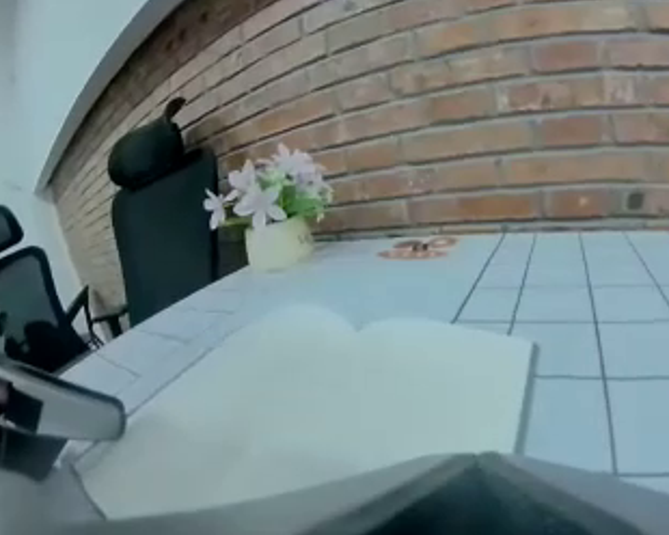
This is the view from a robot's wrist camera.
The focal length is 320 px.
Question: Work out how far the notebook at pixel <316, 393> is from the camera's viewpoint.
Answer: The depth is 22.5 centimeters.

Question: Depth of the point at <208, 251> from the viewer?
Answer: Its depth is about 77.0 centimeters.

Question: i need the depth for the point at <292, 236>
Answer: Estimated at 58.5 centimeters.

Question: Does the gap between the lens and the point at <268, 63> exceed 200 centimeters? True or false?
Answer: false

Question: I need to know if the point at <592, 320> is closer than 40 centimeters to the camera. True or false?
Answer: true

